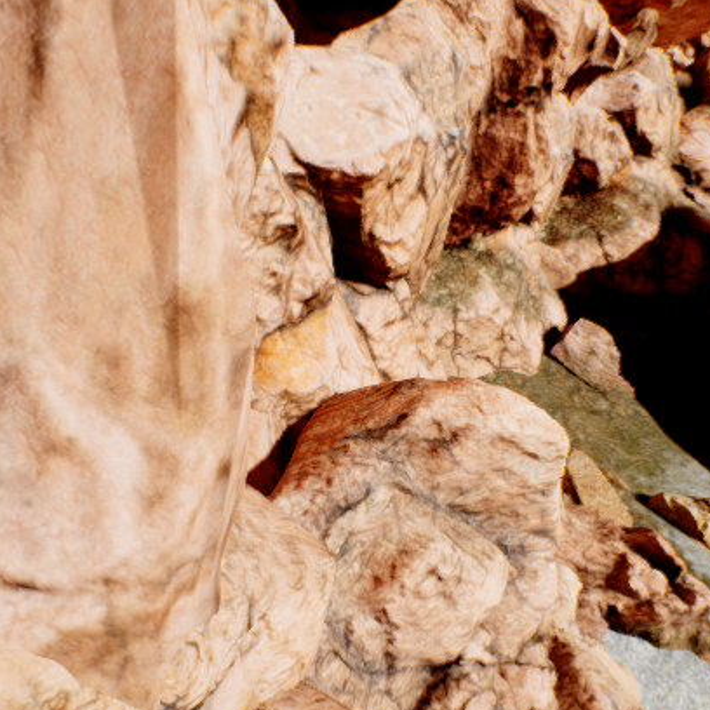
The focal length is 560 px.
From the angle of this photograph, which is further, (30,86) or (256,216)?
(256,216)

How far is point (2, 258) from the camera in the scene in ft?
9.63

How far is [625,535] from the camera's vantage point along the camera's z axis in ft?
44.7

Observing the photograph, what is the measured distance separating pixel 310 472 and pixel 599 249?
24526 mm

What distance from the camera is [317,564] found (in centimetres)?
441

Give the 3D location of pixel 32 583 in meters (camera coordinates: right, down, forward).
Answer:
(-1.77, 1.26, 2.97)

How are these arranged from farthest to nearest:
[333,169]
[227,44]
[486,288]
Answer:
[486,288], [333,169], [227,44]

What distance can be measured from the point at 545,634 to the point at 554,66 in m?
15.7

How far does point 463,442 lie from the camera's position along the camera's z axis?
836cm

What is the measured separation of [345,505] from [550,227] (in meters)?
25.3

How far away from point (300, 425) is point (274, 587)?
6.29 meters

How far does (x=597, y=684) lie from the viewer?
380 inches

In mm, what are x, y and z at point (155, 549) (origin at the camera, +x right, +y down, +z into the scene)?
(-1113, 1095, 3038)

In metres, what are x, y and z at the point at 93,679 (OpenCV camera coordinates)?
(-1.53, 1.90, 3.11)

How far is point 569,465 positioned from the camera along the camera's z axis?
1628 centimetres

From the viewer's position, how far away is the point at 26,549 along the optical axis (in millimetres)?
2934

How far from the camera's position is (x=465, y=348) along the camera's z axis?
1973 cm

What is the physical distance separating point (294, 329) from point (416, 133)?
4.81 meters

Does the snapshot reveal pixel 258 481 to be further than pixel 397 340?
No

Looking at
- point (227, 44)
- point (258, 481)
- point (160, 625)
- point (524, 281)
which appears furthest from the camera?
point (524, 281)

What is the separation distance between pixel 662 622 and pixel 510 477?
704 cm

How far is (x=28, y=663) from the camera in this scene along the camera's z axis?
3.00m

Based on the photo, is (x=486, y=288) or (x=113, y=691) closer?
(x=113, y=691)
